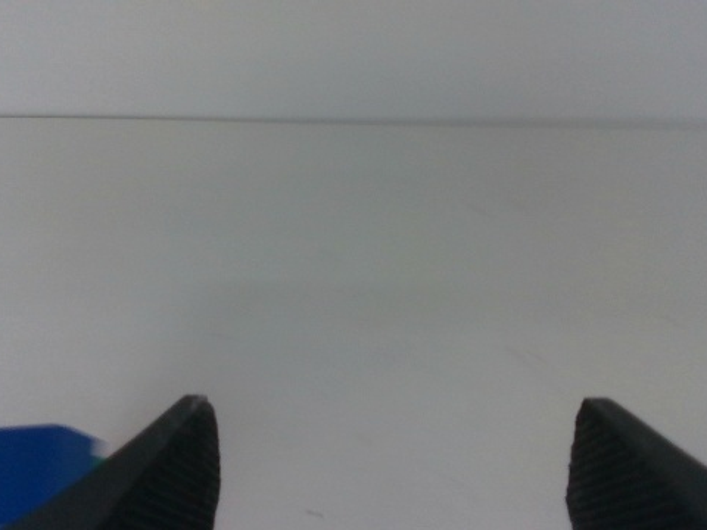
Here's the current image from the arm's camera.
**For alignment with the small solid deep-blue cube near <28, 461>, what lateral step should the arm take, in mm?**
182 millimetres to the left

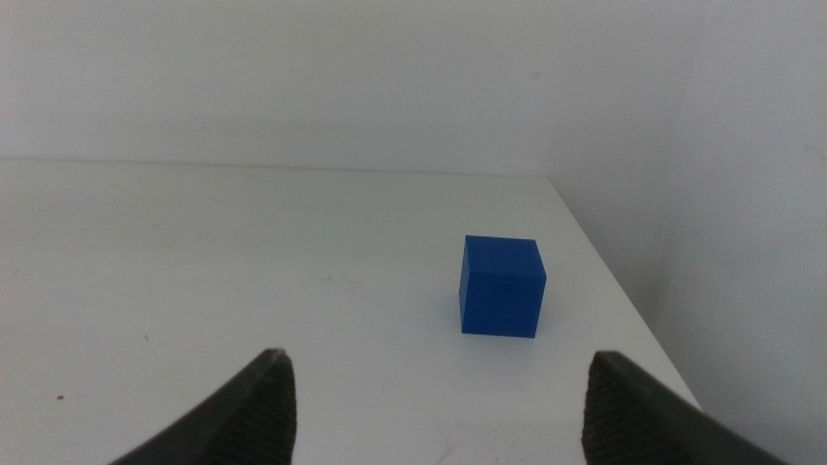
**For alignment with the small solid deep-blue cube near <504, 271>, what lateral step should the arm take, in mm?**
52 millimetres to the right

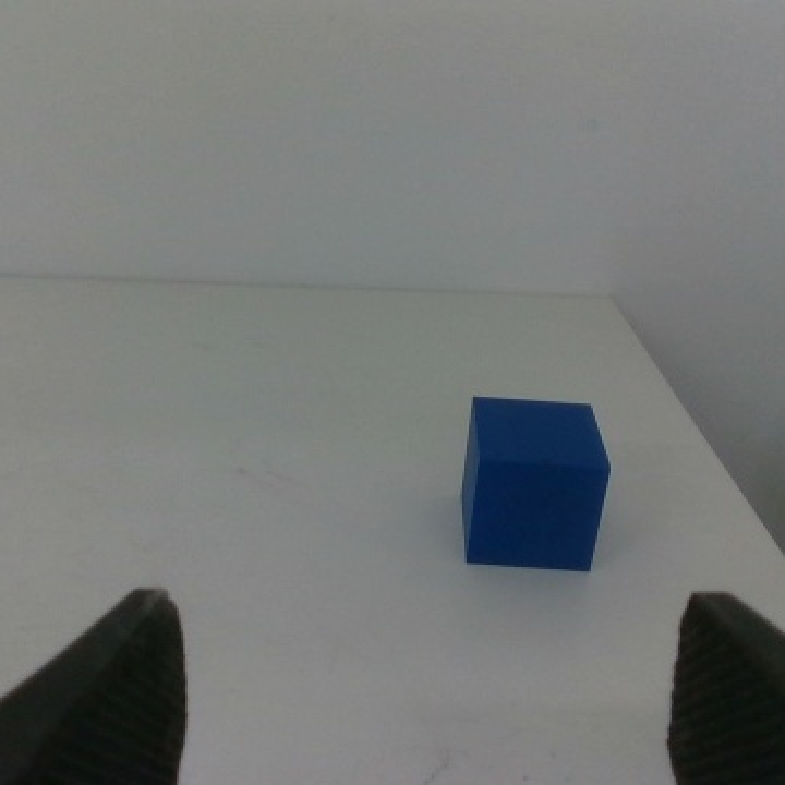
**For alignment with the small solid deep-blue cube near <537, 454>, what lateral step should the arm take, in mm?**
52 millimetres to the right

